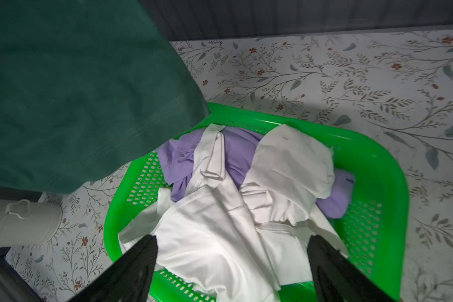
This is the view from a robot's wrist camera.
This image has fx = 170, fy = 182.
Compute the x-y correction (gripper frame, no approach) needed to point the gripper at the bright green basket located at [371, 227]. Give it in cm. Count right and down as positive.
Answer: [15.9, 7.5]
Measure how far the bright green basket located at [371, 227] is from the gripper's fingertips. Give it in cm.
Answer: 18.9
